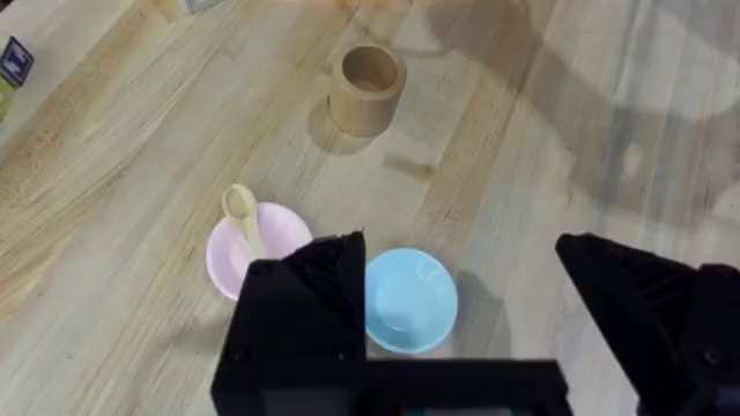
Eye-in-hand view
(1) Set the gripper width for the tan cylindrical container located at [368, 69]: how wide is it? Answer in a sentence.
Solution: The span of the tan cylindrical container located at [368, 69] from edge to edge is 5 cm.
